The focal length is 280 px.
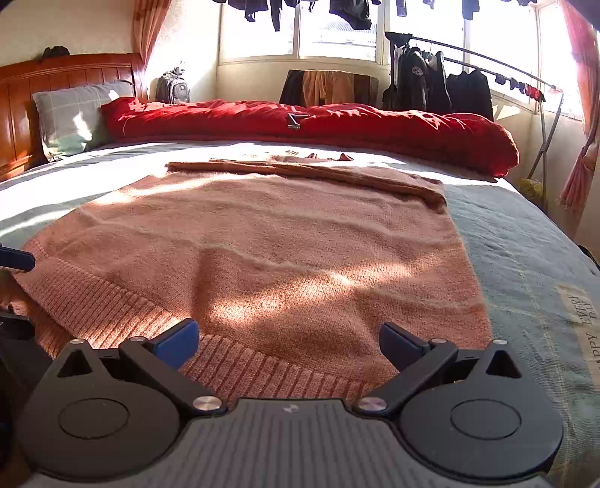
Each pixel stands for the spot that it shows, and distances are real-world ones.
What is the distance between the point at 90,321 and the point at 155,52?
7.316ft

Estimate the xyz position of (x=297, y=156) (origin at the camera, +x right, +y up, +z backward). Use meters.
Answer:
(0.014, 0.204, -0.534)

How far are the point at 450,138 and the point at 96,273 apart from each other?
91.9 cm

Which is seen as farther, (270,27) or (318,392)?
(270,27)

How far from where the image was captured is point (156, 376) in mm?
66

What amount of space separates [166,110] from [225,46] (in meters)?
1.863

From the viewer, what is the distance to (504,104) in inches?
66.45

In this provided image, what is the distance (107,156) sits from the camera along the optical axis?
2.405 ft

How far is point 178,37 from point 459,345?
260.3 centimetres

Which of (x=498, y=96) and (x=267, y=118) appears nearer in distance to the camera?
(x=267, y=118)

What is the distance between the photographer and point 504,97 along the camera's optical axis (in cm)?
164.8

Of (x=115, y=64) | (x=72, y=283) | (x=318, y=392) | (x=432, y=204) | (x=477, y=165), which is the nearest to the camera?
(x=318, y=392)

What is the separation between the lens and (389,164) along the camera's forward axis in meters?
0.597

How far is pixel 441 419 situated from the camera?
0.148ft

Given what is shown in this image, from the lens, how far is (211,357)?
13.8 centimetres

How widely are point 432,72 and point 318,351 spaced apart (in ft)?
5.755

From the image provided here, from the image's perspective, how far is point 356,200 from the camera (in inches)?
13.09

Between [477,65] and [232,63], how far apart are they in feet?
7.585

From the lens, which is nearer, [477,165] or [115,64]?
[477,165]

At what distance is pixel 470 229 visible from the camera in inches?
12.29

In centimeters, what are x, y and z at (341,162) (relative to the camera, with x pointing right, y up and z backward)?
(8.7, 16.7, -46.3)

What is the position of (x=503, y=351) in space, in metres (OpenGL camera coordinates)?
(0.069, -0.030, -0.068)

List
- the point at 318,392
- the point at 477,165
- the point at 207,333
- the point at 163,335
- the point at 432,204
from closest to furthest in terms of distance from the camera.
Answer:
1. the point at 163,335
2. the point at 318,392
3. the point at 207,333
4. the point at 432,204
5. the point at 477,165
